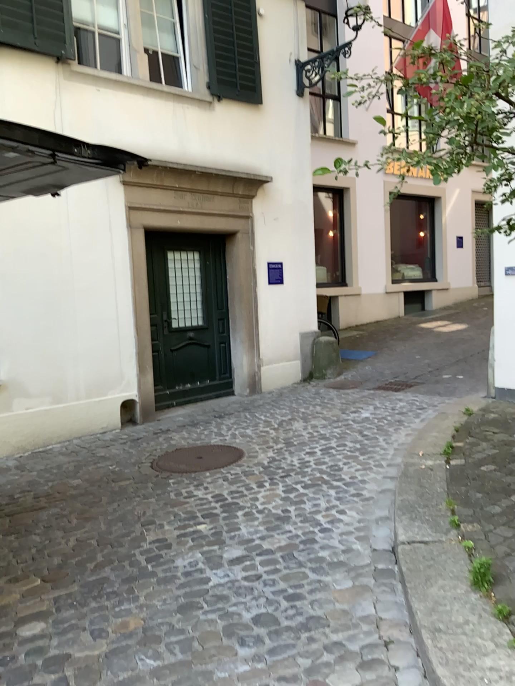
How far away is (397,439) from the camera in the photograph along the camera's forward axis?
4484 millimetres

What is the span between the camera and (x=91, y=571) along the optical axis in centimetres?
276

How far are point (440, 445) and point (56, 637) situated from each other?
2.78 metres

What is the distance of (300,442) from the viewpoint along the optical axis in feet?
15.3

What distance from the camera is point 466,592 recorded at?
2221 mm

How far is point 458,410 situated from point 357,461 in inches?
53.2

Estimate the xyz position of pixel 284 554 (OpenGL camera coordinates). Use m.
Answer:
(0.13, -1.05, -2.81)

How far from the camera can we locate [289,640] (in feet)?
7.04

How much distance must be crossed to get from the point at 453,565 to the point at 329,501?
1.08 metres

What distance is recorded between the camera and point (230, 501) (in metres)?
3.52

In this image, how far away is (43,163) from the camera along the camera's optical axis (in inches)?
109

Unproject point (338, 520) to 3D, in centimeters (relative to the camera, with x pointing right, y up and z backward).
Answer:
(44, -100, -318)

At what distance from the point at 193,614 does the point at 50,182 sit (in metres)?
2.22

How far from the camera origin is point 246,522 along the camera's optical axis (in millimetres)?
3201

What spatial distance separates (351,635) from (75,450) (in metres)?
3.40

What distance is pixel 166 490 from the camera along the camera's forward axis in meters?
3.78

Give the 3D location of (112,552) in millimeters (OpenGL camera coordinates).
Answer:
(-751, -1087, -2943)
